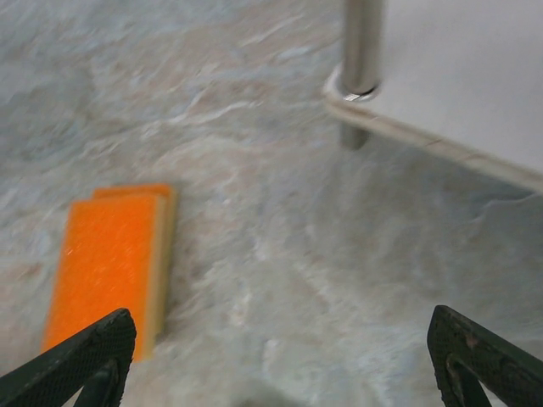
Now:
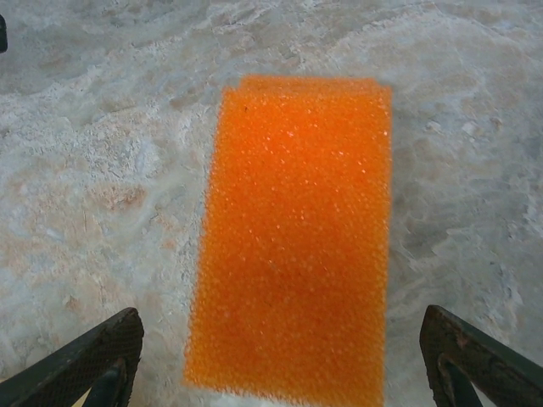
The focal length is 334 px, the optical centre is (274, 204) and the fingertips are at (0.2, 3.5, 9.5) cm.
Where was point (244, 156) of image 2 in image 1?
[80, 244]
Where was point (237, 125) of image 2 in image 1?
[78, 225]
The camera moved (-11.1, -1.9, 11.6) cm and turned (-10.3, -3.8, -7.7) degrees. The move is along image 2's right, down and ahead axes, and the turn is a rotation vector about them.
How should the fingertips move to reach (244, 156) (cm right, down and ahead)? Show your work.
Same point in image 1: (80, 244)
Lens distortion: small
With the camera's turn undone = (80, 244) rotated by (10.3, 3.8, 7.7) degrees = (109, 160)
Disparity in x = 109 - 244 = -135 px
Pixels from centre = 109 - 274 = -165 px
Depth = (focal length · move right - pixels from centre · move ahead) / disparity = (334 · (-11.1) - (-165) · 11.6) / (-135) = (-3707.4 - (-1914)) / (-135) = -1793.4 / (-135) = 13.3 cm
Right of the camera = (x - centre x) · depth / focal length = (244 - 274) · 13.3 / 334 = -1.2 cm
Down from the camera = (y - centre y) · depth / focal length = (156 - 204) · 13.3 / 334 = -1.9 cm
From the fingertips = (right, down, depth) - fingertips = (-1.2, -1.9, 13.3) - (0.2, 3.5, 9.5) = (-1.4, -5.4, 3.8) cm
Between the fingers? no
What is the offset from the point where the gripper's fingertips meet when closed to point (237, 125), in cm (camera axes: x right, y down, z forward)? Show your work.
Same point in image 1: (78, 225)
Lens distortion: small
With the camera's turn undone = (78, 225) rotated by (10.3, 3.8, 7.7) degrees = (108, 141)
Disparity in x = 108 - 237 = -129 px
Pixels from centre = 108 - 274 = -166 px
Depth = (focal length · move right - pixels from centre · move ahead) / disparity = (334 · (-11.1) - (-166) · 11.6) / (-129) = (-3707.4 - (-1925.6)) / (-129) = -1781.8 / (-129) = 13.8 cm
Right of the camera = (x - centre x) · depth / focal length = (237 - 274) · 13.8 / 334 = -1.5 cm
Down from the camera = (y - centre y) · depth / focal length = (125 - 204) · 13.8 / 334 = -3.3 cm
From the fingertips = (right, down, depth) - fingertips = (-1.5, -3.3, 13.8) - (0.2, 3.5, 9.5) = (-1.7, -6.8, 4.3) cm
Between the fingers? no
